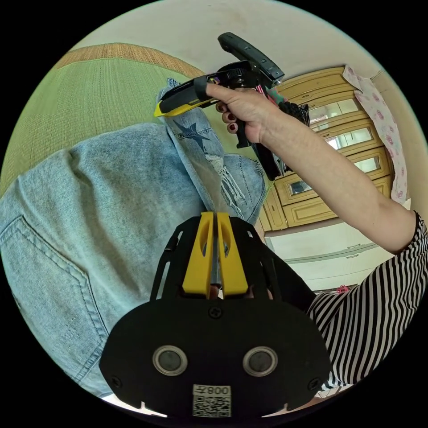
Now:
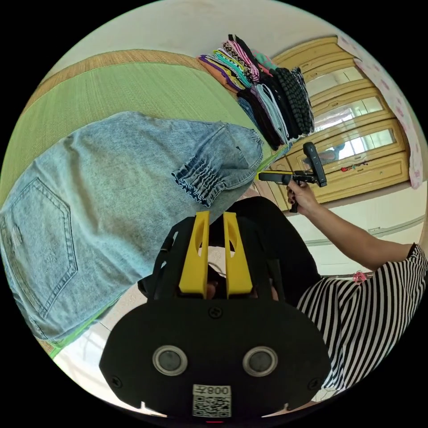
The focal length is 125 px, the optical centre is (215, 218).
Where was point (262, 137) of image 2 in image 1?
[263, 169]
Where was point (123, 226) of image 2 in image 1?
hidden
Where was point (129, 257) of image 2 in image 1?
hidden
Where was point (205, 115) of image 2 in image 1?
[222, 145]
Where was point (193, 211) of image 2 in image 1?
hidden
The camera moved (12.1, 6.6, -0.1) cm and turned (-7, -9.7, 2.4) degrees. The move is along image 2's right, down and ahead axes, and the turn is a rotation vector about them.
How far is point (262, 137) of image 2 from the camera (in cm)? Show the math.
Match in image 1: (263, 169)
Lens distortion: too large to triangulate
Estimated depth ≈ 64.8 cm
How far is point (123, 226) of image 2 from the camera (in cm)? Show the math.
Match in image 1: hidden, so can't triangulate
Estimated depth ≈ 17.4 cm
